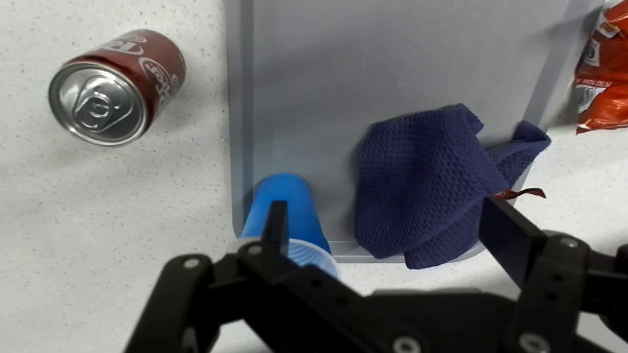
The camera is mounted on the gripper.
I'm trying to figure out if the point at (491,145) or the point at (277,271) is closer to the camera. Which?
Between the point at (277,271) and the point at (491,145), the nearer to the camera turns out to be the point at (277,271).

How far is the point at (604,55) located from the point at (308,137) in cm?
Measured in 3D, the distance from the point at (604,55) to the point at (308,137) is 26.2 centimeters.

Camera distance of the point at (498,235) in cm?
In this image, the depth of the point at (498,235) is roughly 14.5 centimeters.

